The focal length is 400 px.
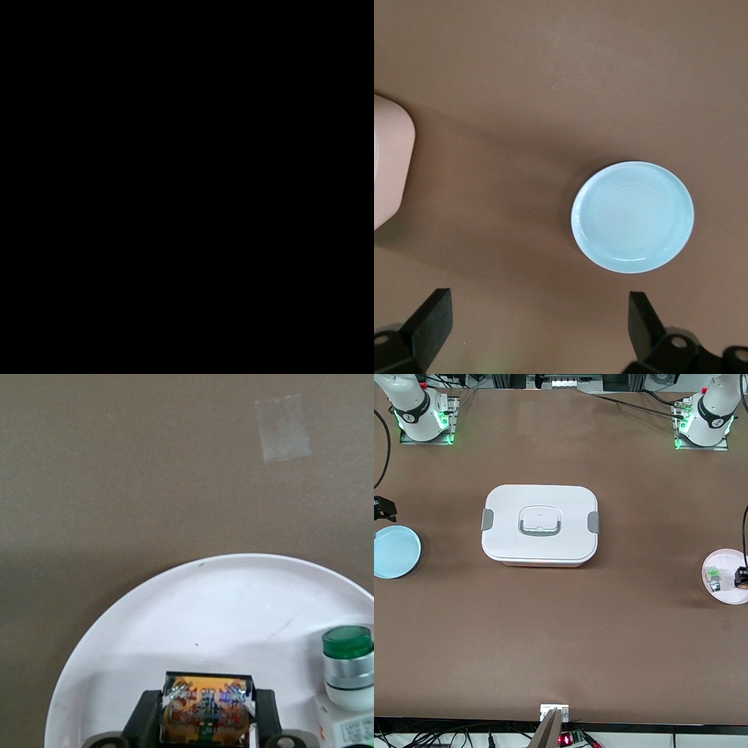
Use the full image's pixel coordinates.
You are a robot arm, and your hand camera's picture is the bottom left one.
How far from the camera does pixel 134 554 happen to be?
7.81 inches

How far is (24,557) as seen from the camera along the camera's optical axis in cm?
20.0

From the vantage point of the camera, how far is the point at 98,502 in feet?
0.645

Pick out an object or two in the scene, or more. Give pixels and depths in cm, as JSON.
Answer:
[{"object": "plate", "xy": [242, 610], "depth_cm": 19.6}, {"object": "switch", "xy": [206, 708], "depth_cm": 15.1}]

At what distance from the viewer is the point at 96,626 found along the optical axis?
0.620ft

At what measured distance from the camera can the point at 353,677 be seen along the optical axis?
0.174m

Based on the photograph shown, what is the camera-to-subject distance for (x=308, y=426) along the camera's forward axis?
0.191 meters

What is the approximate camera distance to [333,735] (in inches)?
6.99

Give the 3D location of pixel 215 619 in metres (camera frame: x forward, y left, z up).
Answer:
(0.197, -0.014, -0.029)

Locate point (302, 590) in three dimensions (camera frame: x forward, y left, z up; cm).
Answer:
(19.3, -5.7, -1.5)

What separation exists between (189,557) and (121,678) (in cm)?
6.8

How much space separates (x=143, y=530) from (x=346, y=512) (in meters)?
0.101

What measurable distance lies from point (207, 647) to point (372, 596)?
0.084 meters

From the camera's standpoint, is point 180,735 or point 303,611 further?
point 303,611

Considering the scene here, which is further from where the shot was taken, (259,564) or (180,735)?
(259,564)

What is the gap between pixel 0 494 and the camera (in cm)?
19.8

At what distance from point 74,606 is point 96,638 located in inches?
0.82
